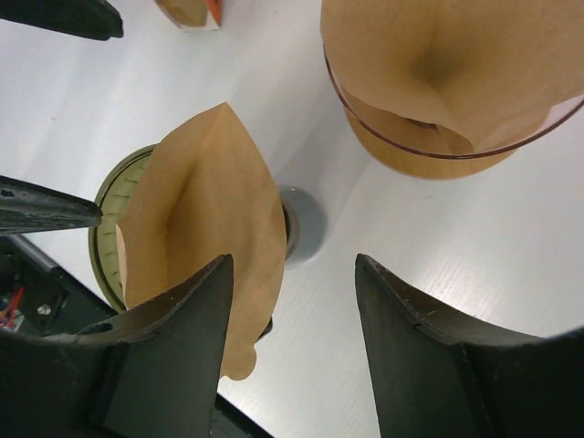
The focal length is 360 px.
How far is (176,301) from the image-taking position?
3.66 inches

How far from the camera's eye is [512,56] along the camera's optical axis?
0.17 metres

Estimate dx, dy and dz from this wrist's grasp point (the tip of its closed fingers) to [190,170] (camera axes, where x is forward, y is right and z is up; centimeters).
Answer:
(2.0, -4.9, 4.1)

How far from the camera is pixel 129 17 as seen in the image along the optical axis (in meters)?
0.44

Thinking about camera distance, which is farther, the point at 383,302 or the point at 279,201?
the point at 279,201

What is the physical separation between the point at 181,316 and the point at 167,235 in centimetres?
11.0

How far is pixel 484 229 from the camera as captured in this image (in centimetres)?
33.4

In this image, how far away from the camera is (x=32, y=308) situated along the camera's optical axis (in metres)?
0.48

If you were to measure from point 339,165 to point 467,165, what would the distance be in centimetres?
17.4

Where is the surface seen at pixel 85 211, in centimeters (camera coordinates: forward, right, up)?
(11.4, -6.8, 0.3)

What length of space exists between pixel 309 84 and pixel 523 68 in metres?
0.25

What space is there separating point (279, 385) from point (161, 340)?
0.36m

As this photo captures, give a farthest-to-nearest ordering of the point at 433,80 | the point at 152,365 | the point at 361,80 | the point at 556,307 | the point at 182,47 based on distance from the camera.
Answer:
the point at 182,47 > the point at 556,307 > the point at 433,80 > the point at 361,80 > the point at 152,365

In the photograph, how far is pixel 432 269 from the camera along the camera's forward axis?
348mm

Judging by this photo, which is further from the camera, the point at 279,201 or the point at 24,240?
the point at 24,240

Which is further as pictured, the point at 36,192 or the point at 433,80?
the point at 433,80

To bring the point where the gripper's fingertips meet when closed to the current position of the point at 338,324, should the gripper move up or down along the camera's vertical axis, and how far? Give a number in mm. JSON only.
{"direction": "down", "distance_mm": 92}

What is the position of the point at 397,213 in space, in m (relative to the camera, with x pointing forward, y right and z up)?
(0.357, 0.101, 0.007)

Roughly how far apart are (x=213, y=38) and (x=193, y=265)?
329 millimetres

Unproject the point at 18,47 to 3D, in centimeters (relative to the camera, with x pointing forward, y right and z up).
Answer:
(49.7, -39.0, 24.4)

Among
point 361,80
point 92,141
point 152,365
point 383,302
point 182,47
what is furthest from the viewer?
point 92,141

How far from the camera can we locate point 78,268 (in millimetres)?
475

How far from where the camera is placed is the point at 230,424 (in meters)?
0.41

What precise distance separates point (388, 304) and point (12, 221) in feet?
0.37

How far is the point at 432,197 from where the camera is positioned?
347mm

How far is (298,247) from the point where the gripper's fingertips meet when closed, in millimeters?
237

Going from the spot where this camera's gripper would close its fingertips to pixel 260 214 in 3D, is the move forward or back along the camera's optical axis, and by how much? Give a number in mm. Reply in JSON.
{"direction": "forward", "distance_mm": 19}
